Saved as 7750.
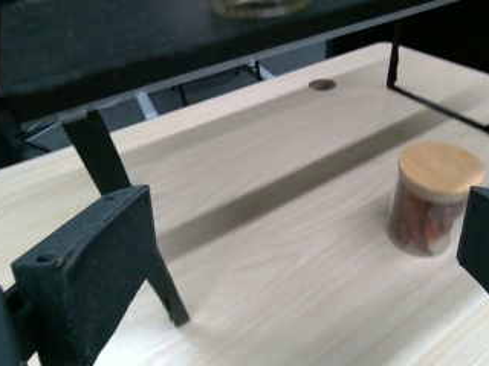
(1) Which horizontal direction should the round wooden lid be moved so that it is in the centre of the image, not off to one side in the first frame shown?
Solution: Left.
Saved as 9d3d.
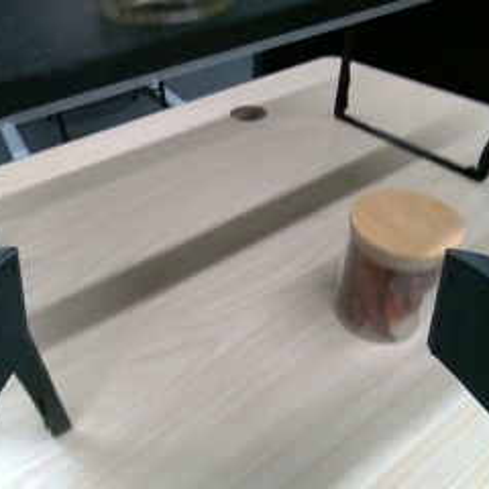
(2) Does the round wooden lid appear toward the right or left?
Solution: Right.
